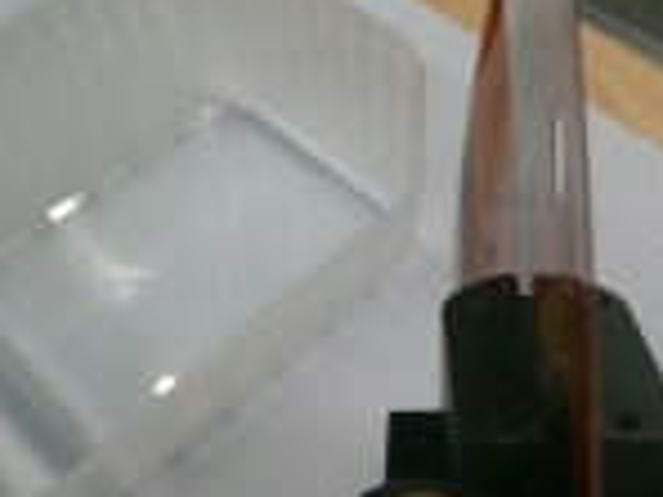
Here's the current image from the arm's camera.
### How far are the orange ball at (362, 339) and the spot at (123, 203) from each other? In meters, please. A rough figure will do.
not in the image

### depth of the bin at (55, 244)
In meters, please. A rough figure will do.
0.43 m

